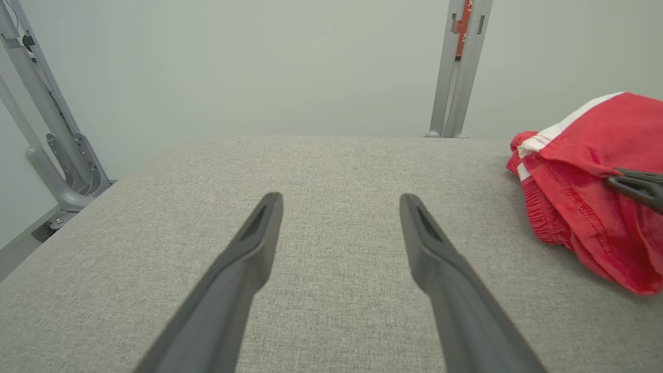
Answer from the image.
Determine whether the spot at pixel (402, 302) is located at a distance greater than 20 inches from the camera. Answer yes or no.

No.

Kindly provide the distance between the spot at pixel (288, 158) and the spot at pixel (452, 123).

Just about 20.3 inches.

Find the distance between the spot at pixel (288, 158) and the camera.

Roughly 15.1 inches from the viewpoint.

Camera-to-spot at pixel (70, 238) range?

Close to 11.3 inches.

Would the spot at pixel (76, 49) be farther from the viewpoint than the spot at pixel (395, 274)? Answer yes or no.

Yes.

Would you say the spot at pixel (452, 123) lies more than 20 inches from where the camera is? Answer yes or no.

Yes.

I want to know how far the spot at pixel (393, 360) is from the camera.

That's 6.9 inches.

